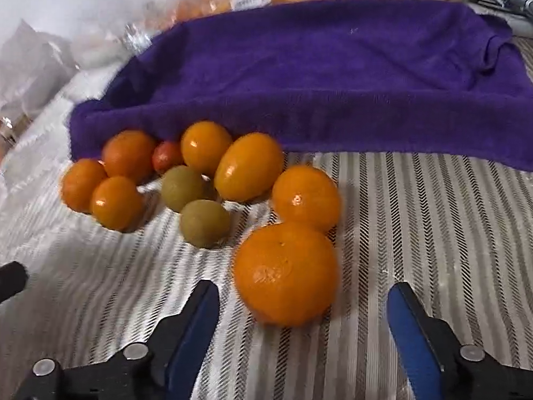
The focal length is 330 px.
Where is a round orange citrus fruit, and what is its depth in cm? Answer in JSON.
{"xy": [285, 267], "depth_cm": 11.5}
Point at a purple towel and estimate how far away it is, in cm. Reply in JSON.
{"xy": [329, 75], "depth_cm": 25.2}
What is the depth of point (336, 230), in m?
0.161
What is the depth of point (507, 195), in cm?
15.8
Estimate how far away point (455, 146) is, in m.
0.179
